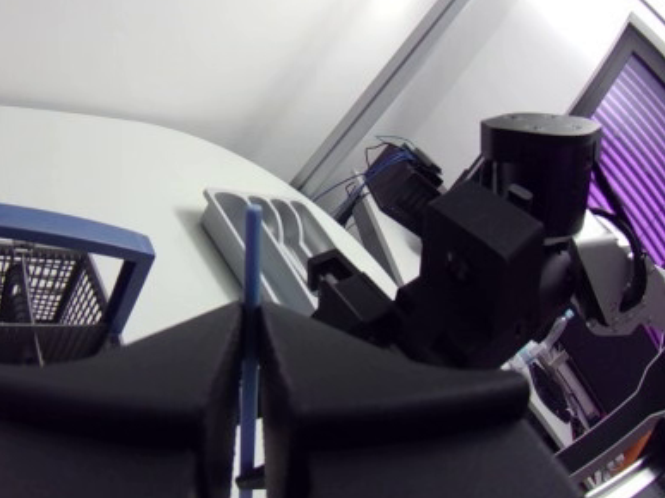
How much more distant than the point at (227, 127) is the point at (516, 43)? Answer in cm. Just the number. 87.9
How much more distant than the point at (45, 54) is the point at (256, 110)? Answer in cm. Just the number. 56.1
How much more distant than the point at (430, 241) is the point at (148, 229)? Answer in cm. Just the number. 36.7
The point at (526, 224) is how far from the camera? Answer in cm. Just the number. 12.8
